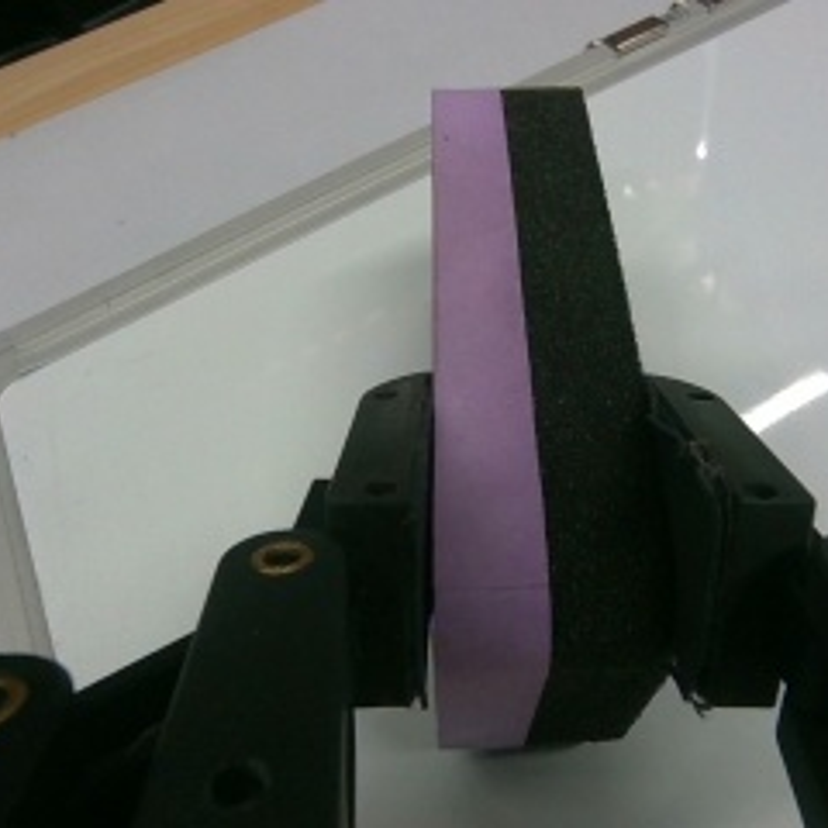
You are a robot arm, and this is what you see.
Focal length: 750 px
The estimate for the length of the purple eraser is 4.1 in.
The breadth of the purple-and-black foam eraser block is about 1.0 in.
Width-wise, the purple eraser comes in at 0.4 in.
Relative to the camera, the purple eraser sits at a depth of 3.1 in.
